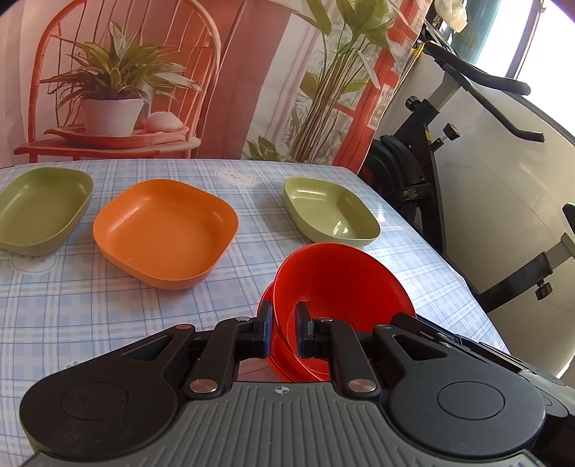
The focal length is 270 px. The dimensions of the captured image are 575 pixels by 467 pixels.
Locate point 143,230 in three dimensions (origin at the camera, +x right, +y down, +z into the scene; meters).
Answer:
(-0.159, -0.014, 0.278)

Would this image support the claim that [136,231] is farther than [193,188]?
No

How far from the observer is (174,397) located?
5.2cm

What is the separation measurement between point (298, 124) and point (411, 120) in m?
0.406

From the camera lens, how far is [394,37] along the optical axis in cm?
53.0

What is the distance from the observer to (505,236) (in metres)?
0.730

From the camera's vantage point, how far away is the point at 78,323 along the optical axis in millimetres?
182

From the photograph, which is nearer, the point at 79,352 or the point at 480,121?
the point at 79,352

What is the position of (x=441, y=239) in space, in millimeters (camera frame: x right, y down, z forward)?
(484, -10, 717)

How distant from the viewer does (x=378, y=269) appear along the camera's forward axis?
207 mm

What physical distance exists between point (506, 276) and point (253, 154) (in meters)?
0.970

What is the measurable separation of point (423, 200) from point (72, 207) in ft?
2.862

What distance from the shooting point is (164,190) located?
315 mm

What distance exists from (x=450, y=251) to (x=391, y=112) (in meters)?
0.678

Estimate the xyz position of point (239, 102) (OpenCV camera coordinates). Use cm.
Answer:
(-9.9, -32.6, 55.8)

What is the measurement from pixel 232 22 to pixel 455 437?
620mm

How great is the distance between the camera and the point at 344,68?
0.570m

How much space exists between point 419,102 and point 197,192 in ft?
2.659

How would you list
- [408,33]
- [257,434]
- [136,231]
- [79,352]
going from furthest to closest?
[408,33] → [136,231] → [79,352] → [257,434]

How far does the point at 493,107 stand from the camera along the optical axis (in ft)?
2.093

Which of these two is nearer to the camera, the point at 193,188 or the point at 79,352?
the point at 79,352

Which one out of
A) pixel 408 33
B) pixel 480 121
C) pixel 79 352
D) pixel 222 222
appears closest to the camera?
pixel 79 352

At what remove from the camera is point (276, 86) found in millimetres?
561
